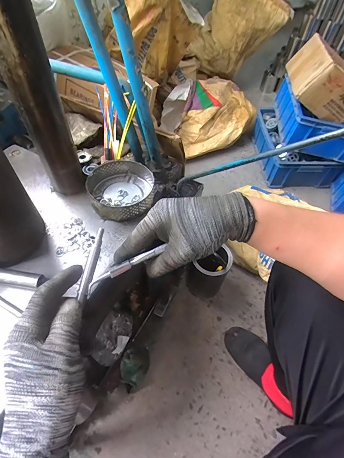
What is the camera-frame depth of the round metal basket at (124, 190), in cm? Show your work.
Opposite edges: (86, 189), (154, 189)
Real size across the line of sight ≈ 13.4 cm
Size in pixels = 154 − 86 = 68 px
Focal length ≈ 270 px
Depth = focal length × real size ÷ size in pixels = 270 × 13.4 ÷ 68 = 53.2 cm
